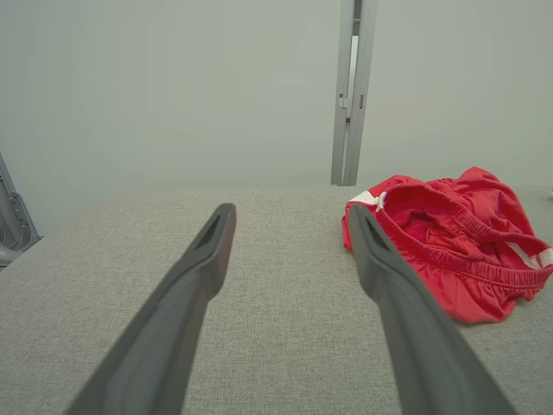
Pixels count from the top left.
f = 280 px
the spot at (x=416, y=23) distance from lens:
64.5 centimetres.
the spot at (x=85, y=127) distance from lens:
79.0 centimetres.
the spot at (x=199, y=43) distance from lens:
68.7 centimetres.
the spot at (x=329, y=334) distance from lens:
24.4 centimetres.
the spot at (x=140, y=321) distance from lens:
6.3 centimetres.
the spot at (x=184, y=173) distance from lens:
85.1 centimetres.
